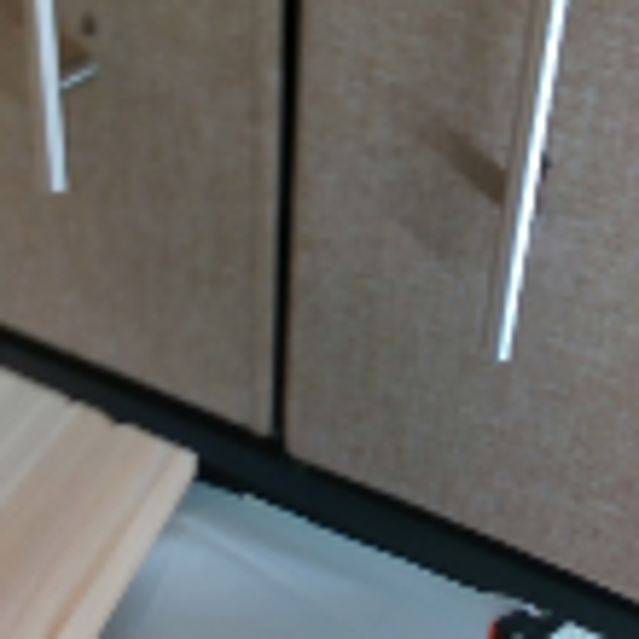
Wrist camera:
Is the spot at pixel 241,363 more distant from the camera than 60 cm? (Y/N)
N

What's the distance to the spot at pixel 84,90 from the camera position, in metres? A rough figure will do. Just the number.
0.34

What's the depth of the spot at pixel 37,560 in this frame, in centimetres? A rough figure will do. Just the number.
56

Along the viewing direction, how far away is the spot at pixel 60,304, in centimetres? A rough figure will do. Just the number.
39

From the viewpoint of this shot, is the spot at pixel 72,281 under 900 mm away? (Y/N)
Y

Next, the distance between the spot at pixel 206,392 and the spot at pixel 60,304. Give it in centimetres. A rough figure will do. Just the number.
9

